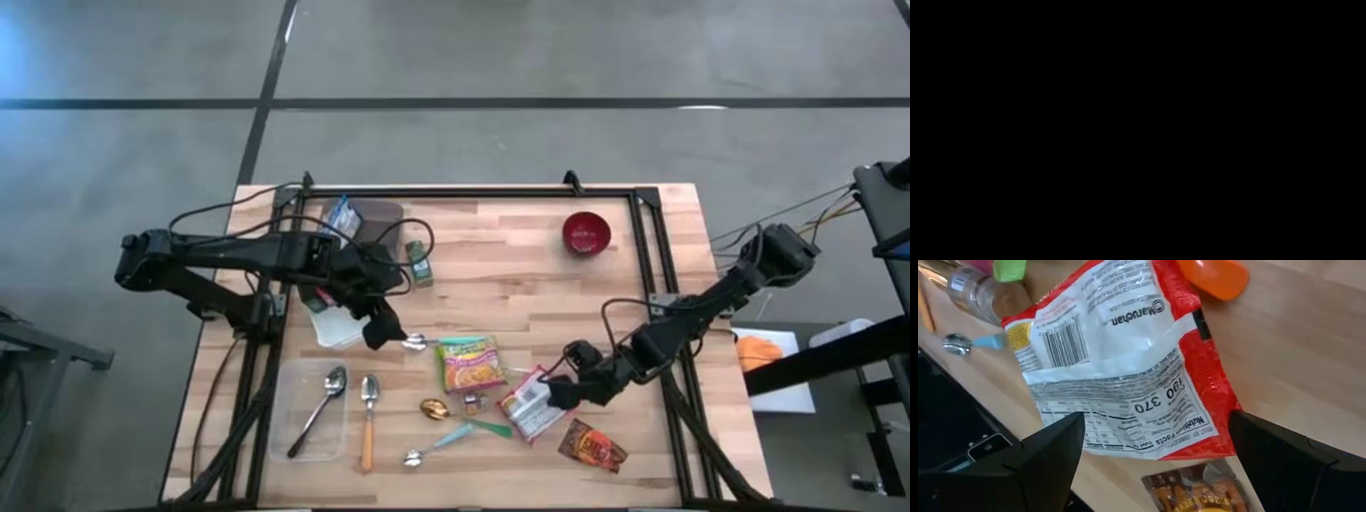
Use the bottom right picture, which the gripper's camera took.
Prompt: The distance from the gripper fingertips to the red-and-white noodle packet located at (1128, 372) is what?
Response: 30 millimetres.

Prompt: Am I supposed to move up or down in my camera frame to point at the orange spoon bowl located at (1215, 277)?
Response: Up.

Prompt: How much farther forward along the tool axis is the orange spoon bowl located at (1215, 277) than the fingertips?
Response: 18 millimetres.

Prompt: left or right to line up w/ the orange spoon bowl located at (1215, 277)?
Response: Right.

